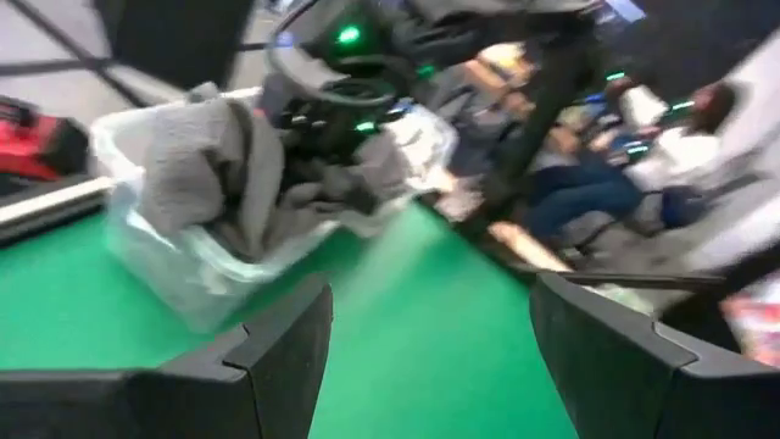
Teleop check — nudging the hand 510 millimetres forward, would it still be short of the dark grey towel at (195, 159)? -> nope
Could you work out how far sideways the hand has to go to line up with the dark grey towel at (195, 159)? -> left by 176 millimetres
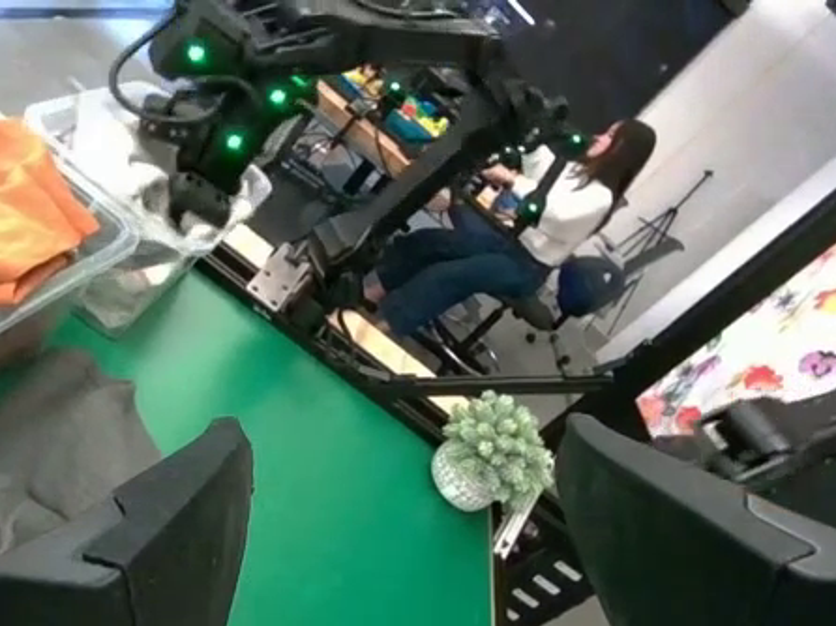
Teleop check — nudging the hand 140 millimetres forward, would it still be short of the dark grey towel at (44, 471)? -> yep
Could you work out how far sideways the hand has to go to line up with the dark grey towel at (44, 471)? -> left by 244 millimetres
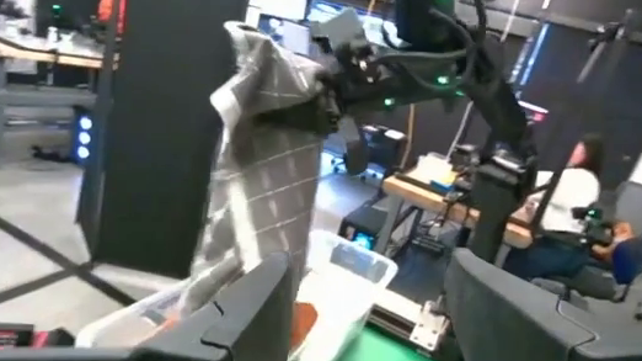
Teleop check — nudging the hand 500 millimetres forward, would it still be short of the checked towel at (274, 165)? -> nope
Could you work out how far sideways the hand has to go to line up with the checked towel at (274, 165)? -> left by 69 millimetres
